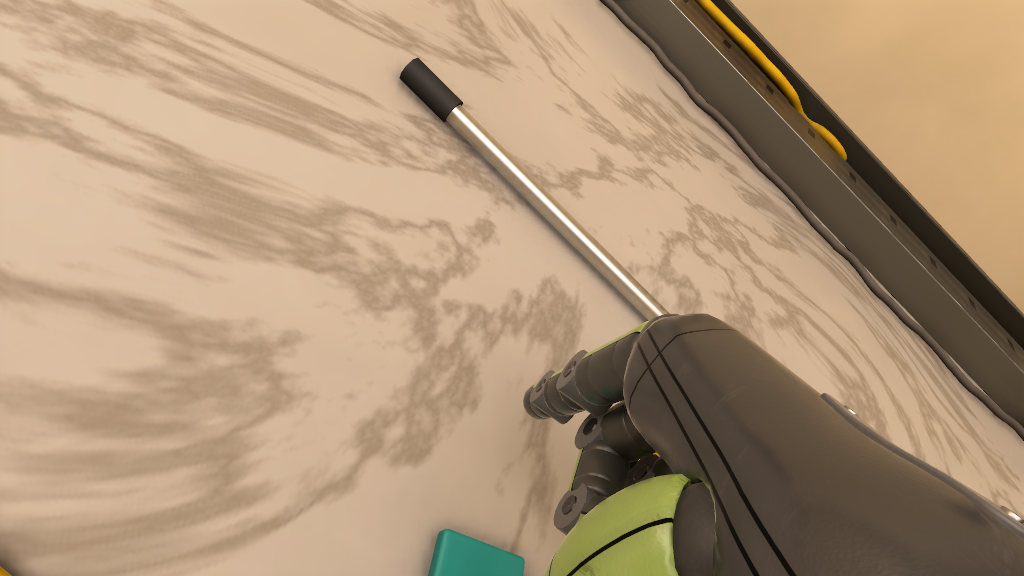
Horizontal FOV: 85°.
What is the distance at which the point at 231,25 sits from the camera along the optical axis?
30.8 cm

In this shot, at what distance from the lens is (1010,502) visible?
0.59m

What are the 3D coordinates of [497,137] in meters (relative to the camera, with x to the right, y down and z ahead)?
(-0.010, -0.107, 0.399)

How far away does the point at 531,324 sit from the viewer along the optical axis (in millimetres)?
322

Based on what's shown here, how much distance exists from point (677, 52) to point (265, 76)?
20.99 inches

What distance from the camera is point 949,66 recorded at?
850 mm

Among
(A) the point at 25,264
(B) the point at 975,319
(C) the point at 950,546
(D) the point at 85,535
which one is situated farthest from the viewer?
(B) the point at 975,319

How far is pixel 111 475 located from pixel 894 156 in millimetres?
1122

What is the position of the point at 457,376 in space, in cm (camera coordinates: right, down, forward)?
(-2.7, 4.3, 27.4)

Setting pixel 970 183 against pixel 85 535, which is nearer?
pixel 85 535

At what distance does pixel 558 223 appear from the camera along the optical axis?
0.37 m

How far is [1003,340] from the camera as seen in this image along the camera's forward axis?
0.73m

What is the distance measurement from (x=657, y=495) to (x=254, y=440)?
167mm

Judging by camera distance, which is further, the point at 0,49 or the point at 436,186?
the point at 436,186

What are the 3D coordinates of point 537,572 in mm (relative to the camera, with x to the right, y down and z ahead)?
(11, 125, 245)

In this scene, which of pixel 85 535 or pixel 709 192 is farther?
pixel 709 192

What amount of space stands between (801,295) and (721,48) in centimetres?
31.8

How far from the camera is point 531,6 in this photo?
1.793ft

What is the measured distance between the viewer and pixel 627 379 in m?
0.13

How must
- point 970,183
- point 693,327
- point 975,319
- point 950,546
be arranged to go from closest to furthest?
point 950,546
point 693,327
point 975,319
point 970,183

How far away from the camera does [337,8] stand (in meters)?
0.37

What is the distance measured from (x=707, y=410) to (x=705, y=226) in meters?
0.45

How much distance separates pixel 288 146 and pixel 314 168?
0.055 feet
